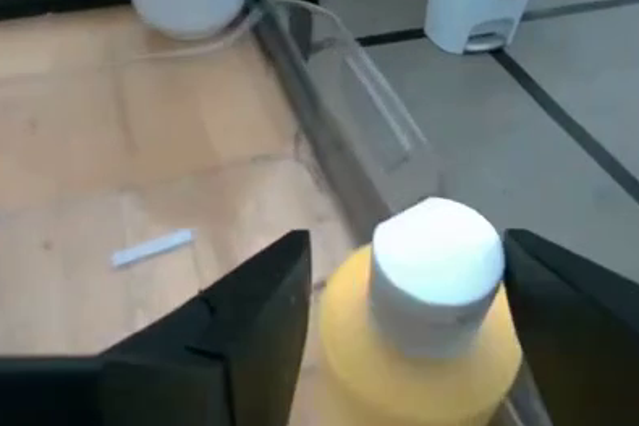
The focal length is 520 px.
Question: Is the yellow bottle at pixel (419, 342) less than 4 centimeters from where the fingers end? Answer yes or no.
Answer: Yes

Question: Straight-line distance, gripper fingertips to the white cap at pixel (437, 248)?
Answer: The gap is 0.5 inches.

